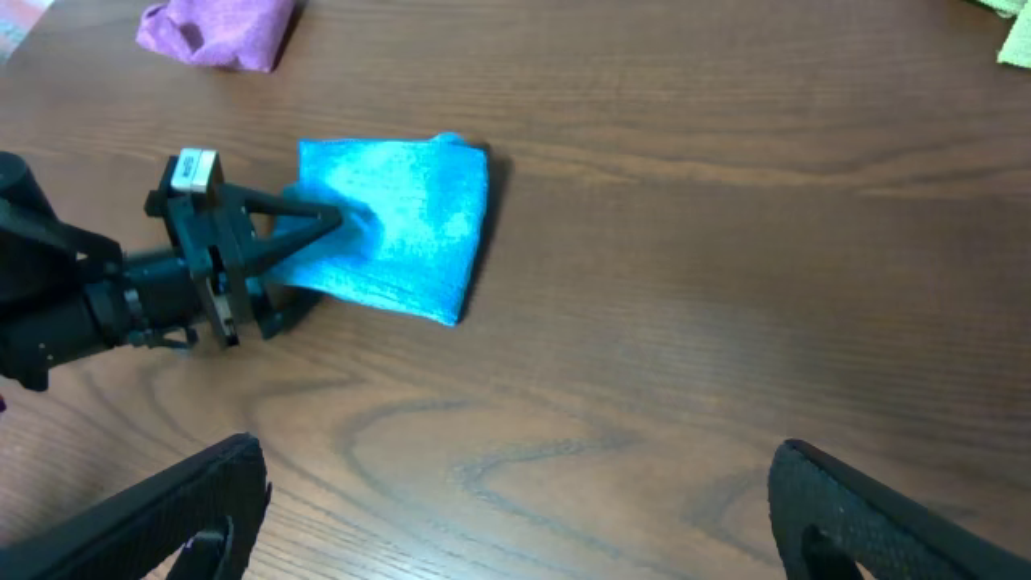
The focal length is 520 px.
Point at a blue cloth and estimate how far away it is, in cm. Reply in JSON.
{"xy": [406, 186], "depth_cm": 38.5}
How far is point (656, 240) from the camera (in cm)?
35.7
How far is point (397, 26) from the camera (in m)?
0.536
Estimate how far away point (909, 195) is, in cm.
32.2
